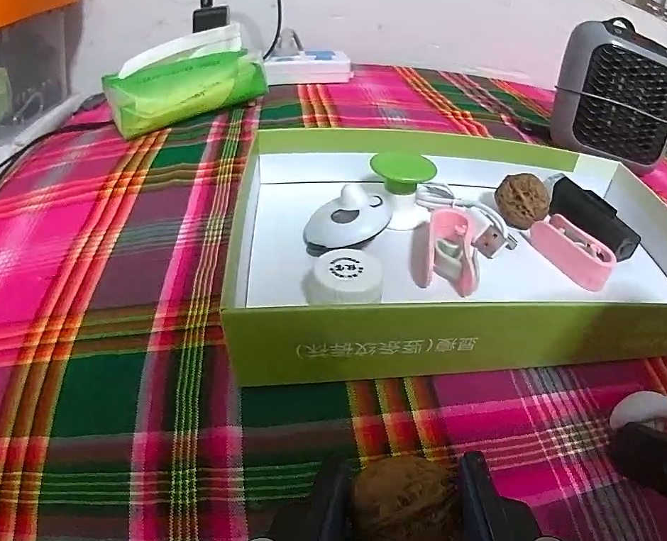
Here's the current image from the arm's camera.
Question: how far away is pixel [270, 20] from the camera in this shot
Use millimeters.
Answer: The camera is 519 millimeters from pixel [270, 20].

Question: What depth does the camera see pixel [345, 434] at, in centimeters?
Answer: Looks like 13 centimeters.

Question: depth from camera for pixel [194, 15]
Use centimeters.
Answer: The depth is 40 centimeters.

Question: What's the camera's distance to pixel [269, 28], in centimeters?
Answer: That's 53 centimeters.

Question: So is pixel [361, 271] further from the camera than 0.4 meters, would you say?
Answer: no

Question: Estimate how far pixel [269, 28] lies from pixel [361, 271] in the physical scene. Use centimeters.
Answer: They're about 50 centimeters apart.

